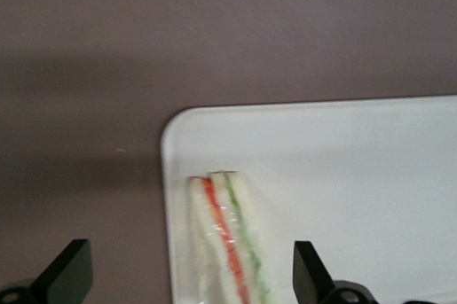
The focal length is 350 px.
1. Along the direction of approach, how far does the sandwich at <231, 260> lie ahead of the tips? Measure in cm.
about 11.1 cm
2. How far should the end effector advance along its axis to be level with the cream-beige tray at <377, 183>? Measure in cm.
about 18.7 cm
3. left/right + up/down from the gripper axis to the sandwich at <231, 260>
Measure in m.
right: 0.021 m, then down: 0.071 m
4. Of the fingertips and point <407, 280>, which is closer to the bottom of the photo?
point <407, 280>
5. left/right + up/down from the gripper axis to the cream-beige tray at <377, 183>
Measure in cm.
right: 17.5 cm, then down: 3.0 cm
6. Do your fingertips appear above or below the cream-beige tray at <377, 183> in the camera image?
below
